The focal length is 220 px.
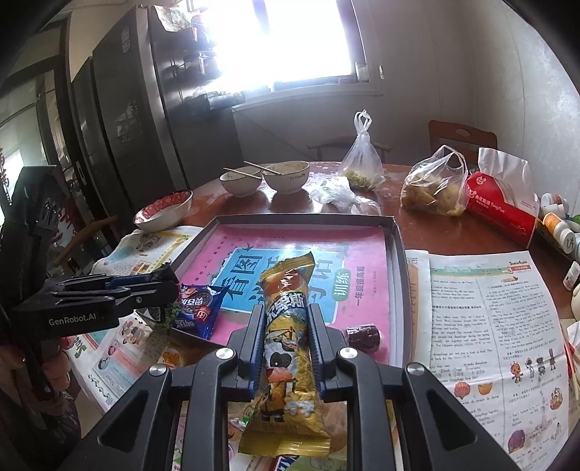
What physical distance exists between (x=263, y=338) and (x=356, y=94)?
132.2cm

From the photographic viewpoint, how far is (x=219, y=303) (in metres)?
0.241

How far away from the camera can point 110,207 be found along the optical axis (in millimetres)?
1168

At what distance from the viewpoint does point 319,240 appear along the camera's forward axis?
329mm

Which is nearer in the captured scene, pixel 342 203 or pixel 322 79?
pixel 342 203

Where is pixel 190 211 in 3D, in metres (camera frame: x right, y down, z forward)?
(-0.259, -0.113, 0.548)

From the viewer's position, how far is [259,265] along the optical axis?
31.0 centimetres

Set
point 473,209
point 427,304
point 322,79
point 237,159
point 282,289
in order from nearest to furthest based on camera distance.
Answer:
point 282,289 < point 427,304 < point 473,209 < point 322,79 < point 237,159

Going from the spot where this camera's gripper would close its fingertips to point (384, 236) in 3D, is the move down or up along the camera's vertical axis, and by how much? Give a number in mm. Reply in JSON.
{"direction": "up", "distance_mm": 61}

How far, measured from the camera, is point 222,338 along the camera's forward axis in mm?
221

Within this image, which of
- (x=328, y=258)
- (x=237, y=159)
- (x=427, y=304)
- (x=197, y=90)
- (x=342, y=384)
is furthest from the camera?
(x=237, y=159)

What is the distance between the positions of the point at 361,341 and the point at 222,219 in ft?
1.035

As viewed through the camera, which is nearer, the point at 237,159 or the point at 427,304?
the point at 427,304

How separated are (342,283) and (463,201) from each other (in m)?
0.306

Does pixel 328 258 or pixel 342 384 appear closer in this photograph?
pixel 342 384

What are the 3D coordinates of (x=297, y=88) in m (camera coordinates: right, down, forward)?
(0.059, -0.961, 1.031)

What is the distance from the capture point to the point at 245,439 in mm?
68

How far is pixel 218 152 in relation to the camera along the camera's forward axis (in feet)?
3.702

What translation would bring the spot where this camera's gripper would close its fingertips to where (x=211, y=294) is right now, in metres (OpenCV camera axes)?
(-0.090, 0.011, 0.116)

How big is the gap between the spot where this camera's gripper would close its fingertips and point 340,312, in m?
0.114

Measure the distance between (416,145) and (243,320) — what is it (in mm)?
1297

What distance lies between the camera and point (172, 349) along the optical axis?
7.70 inches

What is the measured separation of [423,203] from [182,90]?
1.107 metres

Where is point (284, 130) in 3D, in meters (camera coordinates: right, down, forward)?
(-0.019, -0.753, 1.210)

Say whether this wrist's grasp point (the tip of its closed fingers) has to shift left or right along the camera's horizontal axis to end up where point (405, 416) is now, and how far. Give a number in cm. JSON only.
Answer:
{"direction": "right", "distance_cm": 3.9}

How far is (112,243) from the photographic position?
42.05 inches

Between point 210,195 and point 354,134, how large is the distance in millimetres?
935
